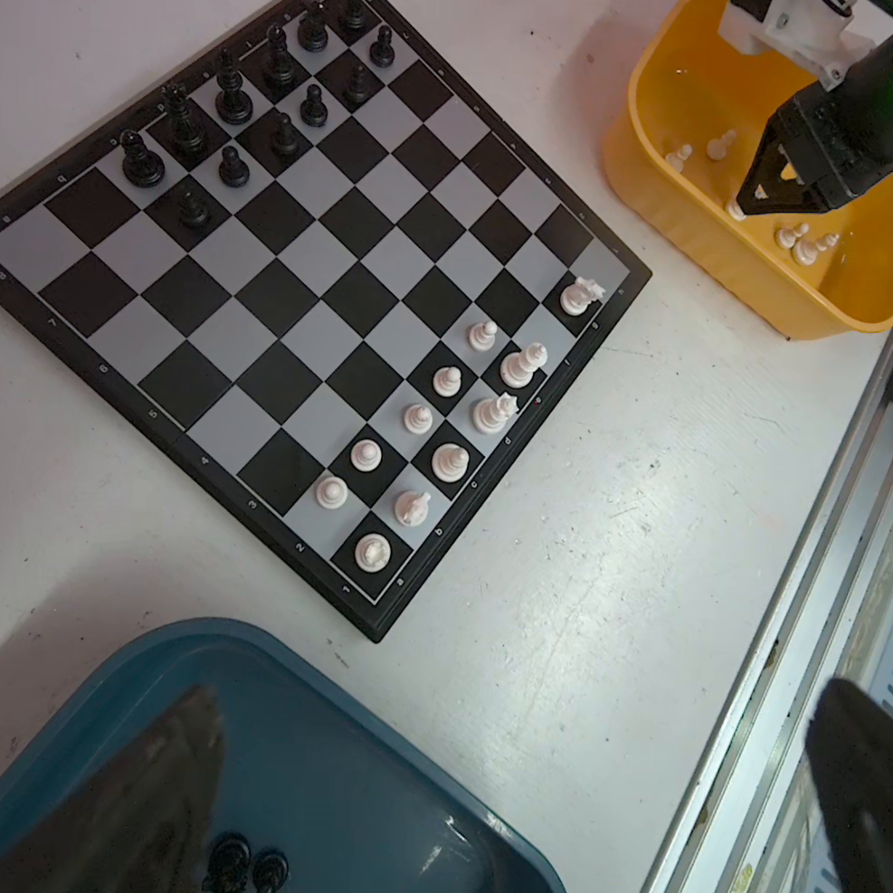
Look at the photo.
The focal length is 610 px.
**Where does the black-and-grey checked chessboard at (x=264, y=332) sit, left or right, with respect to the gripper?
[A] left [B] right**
[A] left

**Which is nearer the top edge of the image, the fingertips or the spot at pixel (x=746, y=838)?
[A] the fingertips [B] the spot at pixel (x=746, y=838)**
[A] the fingertips

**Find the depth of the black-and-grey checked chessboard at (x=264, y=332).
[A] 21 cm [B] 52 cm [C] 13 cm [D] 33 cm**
[D] 33 cm

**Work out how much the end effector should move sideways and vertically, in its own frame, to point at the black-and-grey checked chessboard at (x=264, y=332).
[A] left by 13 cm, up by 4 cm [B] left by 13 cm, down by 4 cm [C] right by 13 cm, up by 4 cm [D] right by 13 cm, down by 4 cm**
[B] left by 13 cm, down by 4 cm

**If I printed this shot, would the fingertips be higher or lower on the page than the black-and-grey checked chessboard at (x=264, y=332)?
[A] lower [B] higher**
[A] lower

